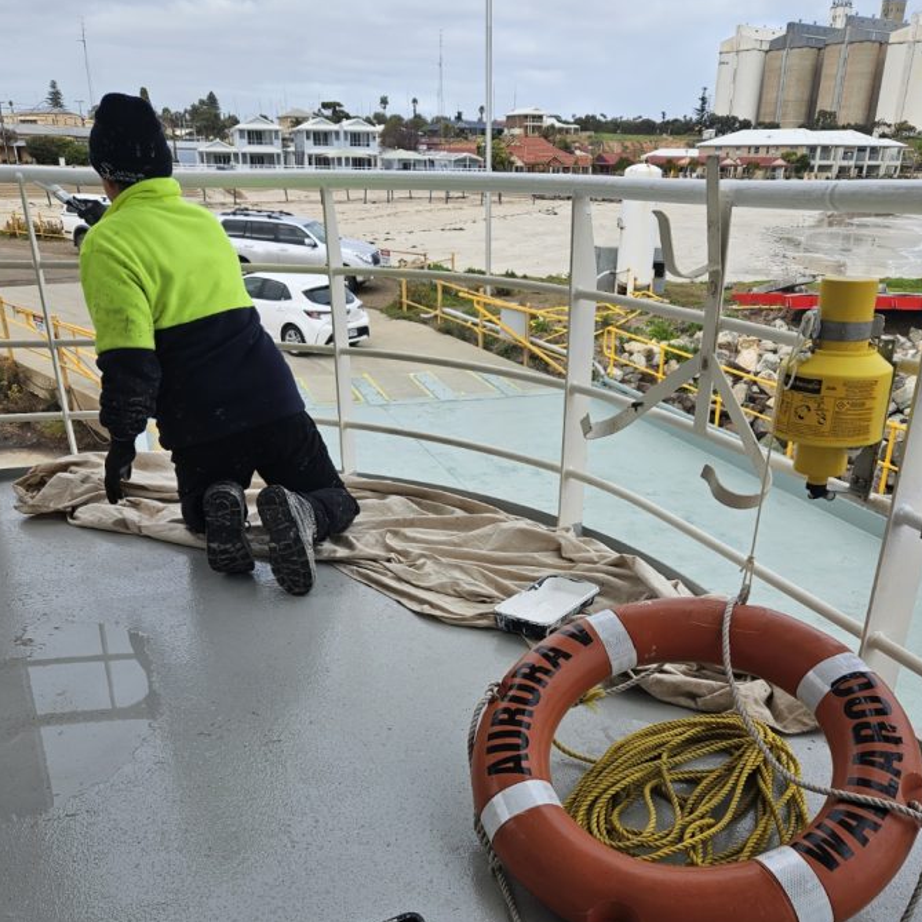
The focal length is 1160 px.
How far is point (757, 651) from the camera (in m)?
1.99
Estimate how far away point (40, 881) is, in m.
1.78
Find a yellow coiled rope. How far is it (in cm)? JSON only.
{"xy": [689, 790], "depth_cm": 201.8}
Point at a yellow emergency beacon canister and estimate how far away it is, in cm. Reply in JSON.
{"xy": [837, 386], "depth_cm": 181.8}
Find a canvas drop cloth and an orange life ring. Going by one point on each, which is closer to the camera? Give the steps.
Canvas drop cloth: at (415, 561), depth ~ 286.3 cm
Orange life ring: at (726, 889), depth ~ 162.2 cm
Compare the depths: 162.2 < 286.3
Answer: orange life ring
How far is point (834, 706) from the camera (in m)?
1.86
